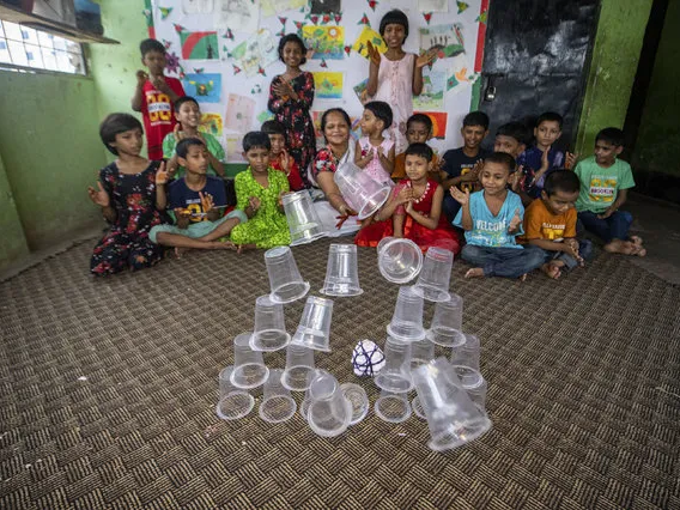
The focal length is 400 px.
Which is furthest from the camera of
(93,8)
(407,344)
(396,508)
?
(93,8)

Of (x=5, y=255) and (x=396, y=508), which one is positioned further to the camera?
(x=5, y=255)

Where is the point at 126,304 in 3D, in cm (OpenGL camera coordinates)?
(-127, -30, -241)

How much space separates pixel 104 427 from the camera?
1.51 m

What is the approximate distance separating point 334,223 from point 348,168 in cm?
77

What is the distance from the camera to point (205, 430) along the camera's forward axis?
58.9 inches

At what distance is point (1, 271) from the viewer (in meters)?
2.87

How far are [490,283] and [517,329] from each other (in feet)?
1.88

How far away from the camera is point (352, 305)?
236cm

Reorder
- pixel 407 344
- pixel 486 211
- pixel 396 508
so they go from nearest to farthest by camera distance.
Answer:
pixel 396 508 → pixel 407 344 → pixel 486 211

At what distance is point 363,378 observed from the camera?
1770mm

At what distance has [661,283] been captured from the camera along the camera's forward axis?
271 cm

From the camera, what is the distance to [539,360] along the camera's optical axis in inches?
75.0

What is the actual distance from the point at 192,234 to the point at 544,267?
2641mm

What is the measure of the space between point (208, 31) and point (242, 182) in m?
1.65

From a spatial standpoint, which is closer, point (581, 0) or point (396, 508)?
point (396, 508)

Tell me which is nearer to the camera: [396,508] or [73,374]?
[396,508]

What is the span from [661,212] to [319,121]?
394cm

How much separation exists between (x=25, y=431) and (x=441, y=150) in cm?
372

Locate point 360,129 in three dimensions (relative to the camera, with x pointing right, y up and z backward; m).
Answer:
(0.21, 1.24, -3.98)

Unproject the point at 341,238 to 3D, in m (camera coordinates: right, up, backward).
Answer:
(0.02, 0.14, -3.50)

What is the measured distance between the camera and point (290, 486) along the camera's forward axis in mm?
1287

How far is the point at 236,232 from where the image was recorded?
3156 millimetres
